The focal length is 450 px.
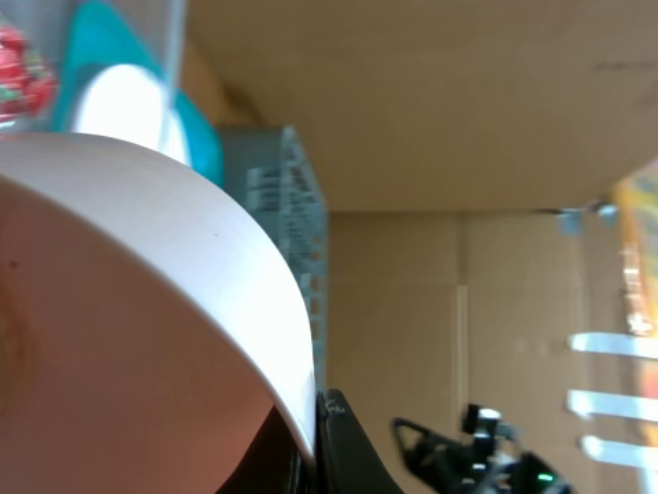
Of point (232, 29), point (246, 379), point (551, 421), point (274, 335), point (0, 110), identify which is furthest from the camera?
point (551, 421)

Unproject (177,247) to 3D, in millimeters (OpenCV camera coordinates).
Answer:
(-24, 0, 70)

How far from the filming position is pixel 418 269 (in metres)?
1.141

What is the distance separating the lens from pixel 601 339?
998 millimetres

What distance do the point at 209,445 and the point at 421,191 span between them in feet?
3.204

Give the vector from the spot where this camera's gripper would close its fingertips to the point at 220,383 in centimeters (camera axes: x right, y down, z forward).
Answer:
(-2.6, 0.4, 2.7)

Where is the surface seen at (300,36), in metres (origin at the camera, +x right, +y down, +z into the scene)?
(-0.036, -0.262, 0.553)

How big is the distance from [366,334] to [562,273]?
0.486 metres

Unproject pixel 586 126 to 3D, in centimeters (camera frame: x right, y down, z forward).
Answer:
(42.3, -19.8, 74.5)

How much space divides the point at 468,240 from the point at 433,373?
1.110 feet

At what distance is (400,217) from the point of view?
3.847ft

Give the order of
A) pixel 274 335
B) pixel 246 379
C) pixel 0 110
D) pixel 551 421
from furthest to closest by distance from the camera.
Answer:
pixel 551 421
pixel 0 110
pixel 246 379
pixel 274 335

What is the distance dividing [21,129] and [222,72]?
45.2cm

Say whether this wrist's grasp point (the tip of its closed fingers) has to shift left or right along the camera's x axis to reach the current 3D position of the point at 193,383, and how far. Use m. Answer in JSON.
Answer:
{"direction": "left", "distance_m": 0.034}

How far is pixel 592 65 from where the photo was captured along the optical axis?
1.945 ft

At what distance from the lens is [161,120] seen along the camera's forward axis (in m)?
0.421

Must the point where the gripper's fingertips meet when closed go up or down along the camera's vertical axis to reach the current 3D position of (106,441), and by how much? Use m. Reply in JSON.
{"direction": "down", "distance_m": 0.022}

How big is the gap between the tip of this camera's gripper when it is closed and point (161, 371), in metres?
0.055

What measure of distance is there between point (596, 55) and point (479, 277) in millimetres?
617

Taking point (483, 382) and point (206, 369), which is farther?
point (483, 382)

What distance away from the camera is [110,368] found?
0.425ft

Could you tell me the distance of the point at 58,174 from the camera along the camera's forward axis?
0.203 ft

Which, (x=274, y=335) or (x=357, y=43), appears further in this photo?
(x=357, y=43)

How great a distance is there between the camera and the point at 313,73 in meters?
0.629

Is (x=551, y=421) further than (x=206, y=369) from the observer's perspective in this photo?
Yes

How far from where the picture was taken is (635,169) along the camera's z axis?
2.954ft

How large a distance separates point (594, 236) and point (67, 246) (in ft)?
3.824
